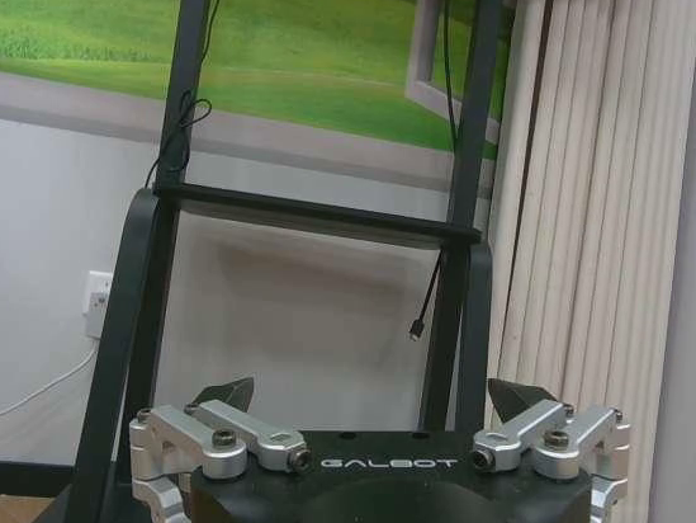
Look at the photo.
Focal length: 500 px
I want to know how far point <597, 343> is from the camera. Reply in plain English.
Roughly 934 mm.
Looking at this photo, what's the depth of point <578, 133>? Reply in plain English.
Close to 939 mm.
What's the camera depth reading for point <481, 321>? Reply in plain English.
Estimated at 756 mm.
Quick one: depth of point <681, 498>? Reply in plain English.
The depth is 911 mm.
I want to know how far point <586, 328> is from the camera. Reply in plain English.
Approximately 933 mm.
Along the viewing direction, how far away is point <649, 356>? Reply in plain English.
Depth: 951 mm.
Checking: how far is point <364, 403> from my camera right now? Reply in plain English.
Somewhere near 1018 mm.
